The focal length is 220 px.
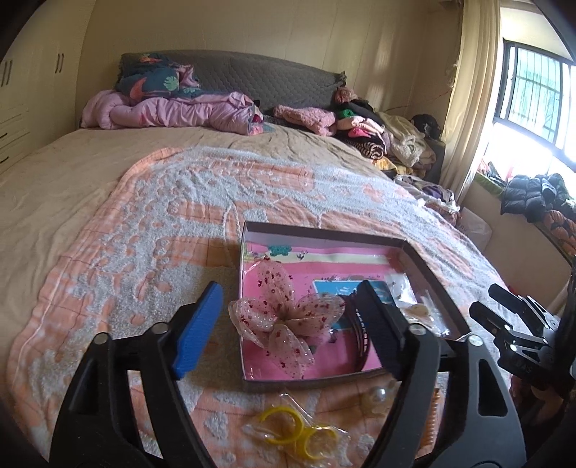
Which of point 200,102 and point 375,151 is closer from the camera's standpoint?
point 200,102

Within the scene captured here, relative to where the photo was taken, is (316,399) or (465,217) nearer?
(316,399)

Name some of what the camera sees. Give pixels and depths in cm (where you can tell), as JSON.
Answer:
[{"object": "clear bag", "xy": [297, 430]}, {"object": "window", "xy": [533, 94]}, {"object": "shallow box", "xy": [434, 274]}, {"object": "dark hairband", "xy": [356, 324]}, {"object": "pink quilt", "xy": [173, 112], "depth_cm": 98.4}]

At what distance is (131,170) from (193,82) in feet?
3.37

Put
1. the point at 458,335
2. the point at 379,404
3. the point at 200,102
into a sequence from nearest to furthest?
the point at 379,404 → the point at 458,335 → the point at 200,102

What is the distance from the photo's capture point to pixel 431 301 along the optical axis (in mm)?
267

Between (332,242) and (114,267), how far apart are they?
0.33 metres

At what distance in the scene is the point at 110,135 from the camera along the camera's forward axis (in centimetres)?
77.9

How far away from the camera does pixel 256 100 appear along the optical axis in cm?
167.4

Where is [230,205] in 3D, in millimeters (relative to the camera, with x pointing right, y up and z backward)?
(-109, 46, -416)

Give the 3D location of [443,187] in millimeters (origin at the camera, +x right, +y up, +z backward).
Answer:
(1328, 359, -1528)

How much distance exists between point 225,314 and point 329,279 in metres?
0.15

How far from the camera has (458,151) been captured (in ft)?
4.43

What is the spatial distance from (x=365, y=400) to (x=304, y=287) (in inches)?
6.35

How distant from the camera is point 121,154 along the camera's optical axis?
1.883 feet

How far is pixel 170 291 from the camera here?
0.734ft

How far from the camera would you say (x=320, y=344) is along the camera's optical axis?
0.20 meters

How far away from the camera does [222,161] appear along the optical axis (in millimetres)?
596
